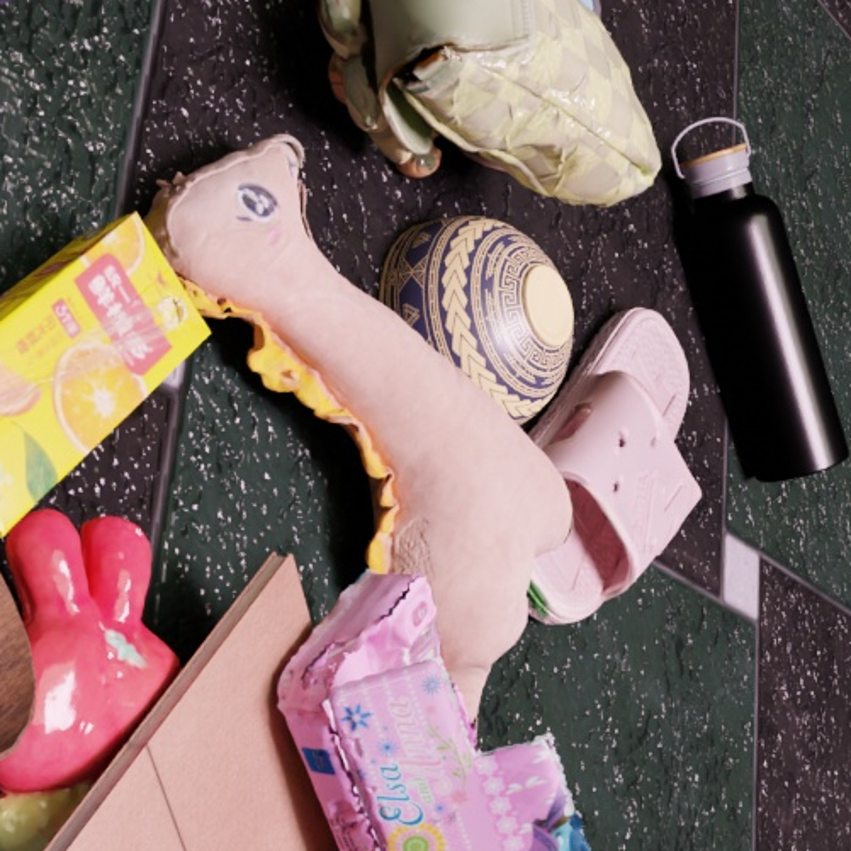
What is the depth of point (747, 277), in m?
0.963
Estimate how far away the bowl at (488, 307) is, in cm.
76.8
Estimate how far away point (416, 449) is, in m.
0.640
